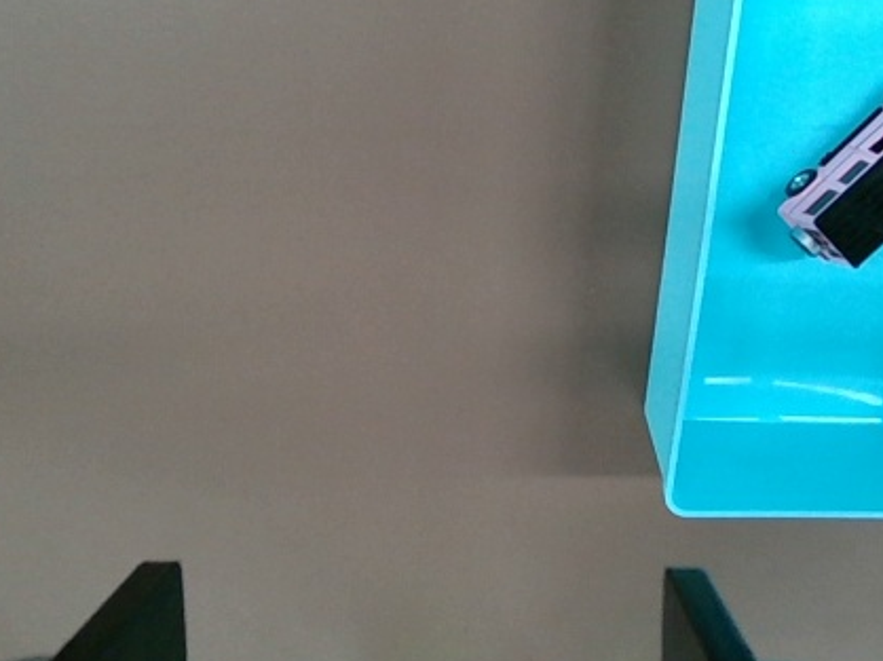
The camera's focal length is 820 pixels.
the little car located at <871, 184> forward distance from tips along the approach axis: 0.313 m
sideways offset of the little car located at <871, 184> from fingertips: right 0.236 m
Up or down in image to aim the fingers at the little car located at <871, 184>: up
